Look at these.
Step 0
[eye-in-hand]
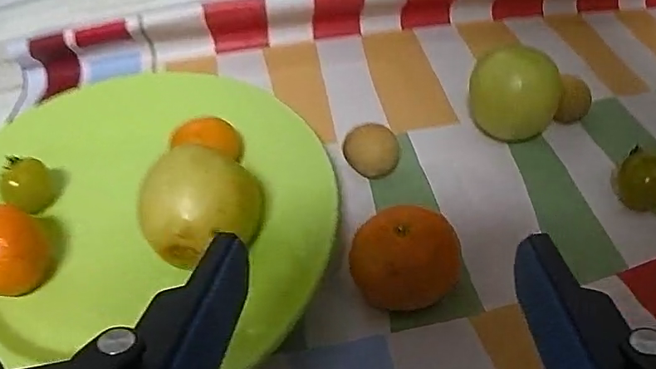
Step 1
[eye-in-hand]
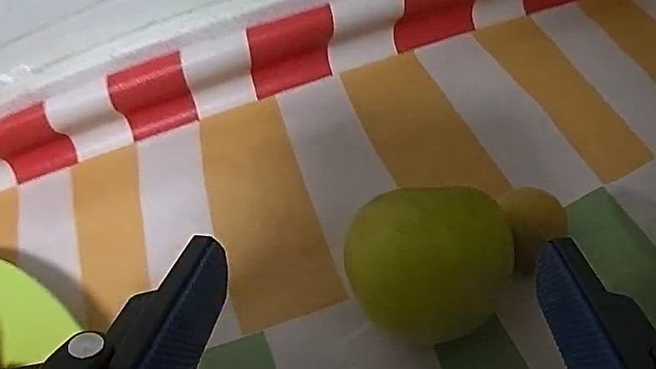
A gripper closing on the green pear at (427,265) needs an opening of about 4.6 cm.
